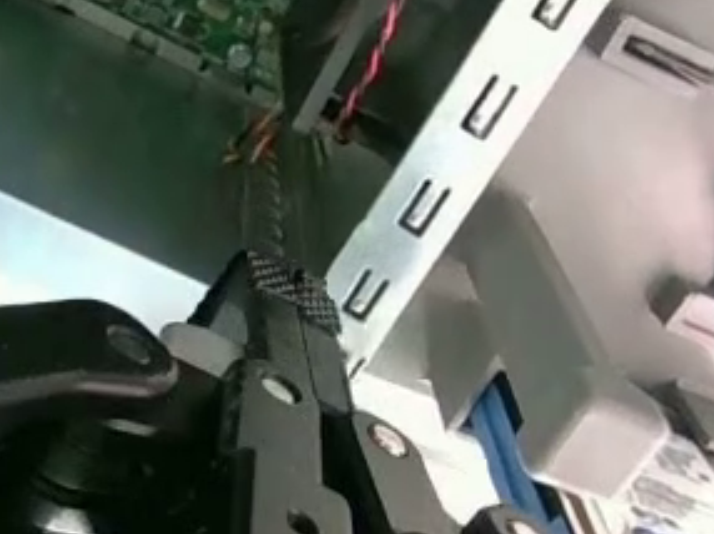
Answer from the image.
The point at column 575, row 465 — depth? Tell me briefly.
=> The point at column 575, row 465 sits 26.4 centimeters from the camera.
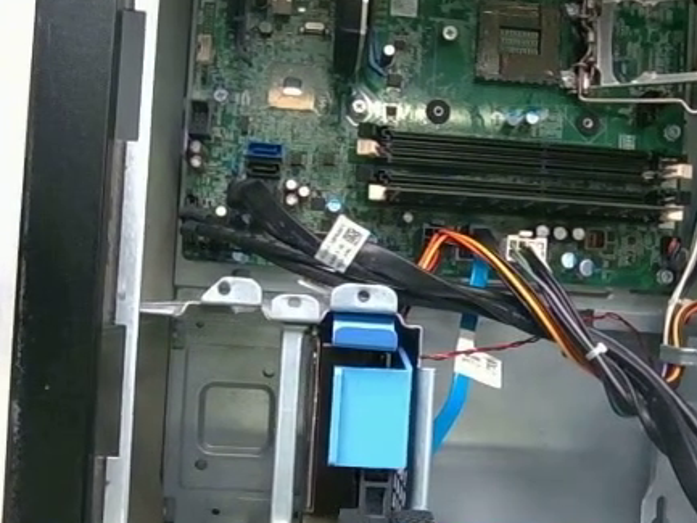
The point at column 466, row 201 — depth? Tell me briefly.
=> The point at column 466, row 201 sits 29.7 centimeters from the camera.
